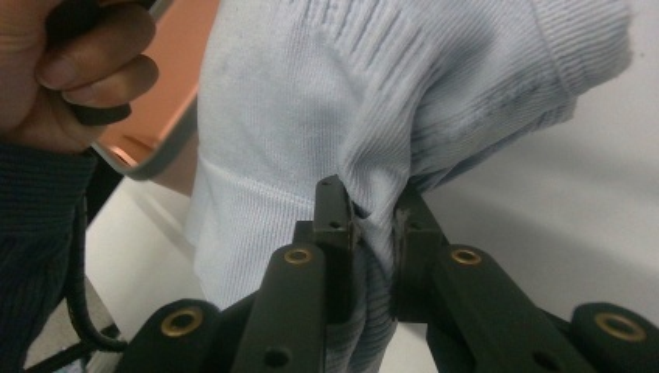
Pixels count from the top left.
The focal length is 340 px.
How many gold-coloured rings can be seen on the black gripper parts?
Four
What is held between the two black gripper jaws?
A light blue cloth
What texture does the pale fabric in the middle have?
It has a ribbed knit texture with fine raised lines.
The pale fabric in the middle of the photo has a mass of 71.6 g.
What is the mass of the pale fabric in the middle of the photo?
The pale fabric has a mass of 71.6 g.
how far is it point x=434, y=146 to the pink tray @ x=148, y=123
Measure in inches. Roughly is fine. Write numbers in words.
fifteen inches
